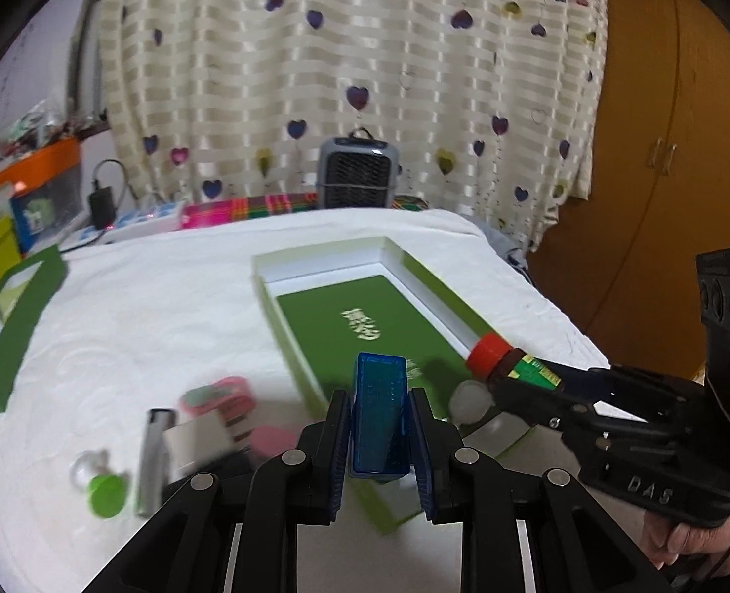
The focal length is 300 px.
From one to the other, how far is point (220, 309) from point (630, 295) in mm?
985

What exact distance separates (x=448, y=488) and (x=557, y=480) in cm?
3.0

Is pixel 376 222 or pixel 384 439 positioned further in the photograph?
pixel 376 222

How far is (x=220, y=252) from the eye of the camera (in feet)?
1.078

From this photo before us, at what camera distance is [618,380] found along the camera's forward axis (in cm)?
12.5

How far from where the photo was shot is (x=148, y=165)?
0.511m

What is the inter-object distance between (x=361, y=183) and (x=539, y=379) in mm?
368

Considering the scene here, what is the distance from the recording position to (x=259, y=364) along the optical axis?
0.707ft

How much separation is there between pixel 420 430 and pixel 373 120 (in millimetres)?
751

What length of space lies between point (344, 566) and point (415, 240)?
0.368m

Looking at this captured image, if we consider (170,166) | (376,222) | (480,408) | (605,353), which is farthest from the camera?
(605,353)

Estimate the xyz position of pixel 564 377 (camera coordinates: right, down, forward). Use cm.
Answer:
(11.4, 4.4, 14.1)

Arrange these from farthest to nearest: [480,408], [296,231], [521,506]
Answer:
1. [296,231]
2. [480,408]
3. [521,506]

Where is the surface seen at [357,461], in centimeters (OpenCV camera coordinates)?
(-0.3, 5.9, 9.7)

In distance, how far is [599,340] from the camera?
2.507ft

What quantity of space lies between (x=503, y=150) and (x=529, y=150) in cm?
9.2

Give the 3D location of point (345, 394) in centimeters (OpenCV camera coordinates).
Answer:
(-0.7, 3.7, 11.1)

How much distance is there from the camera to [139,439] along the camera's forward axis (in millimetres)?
146

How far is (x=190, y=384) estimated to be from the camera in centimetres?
19.1

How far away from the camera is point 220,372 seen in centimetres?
20.4

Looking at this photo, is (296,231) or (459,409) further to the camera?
(296,231)

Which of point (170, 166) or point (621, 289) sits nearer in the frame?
point (170, 166)

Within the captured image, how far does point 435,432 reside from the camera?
8.4 cm
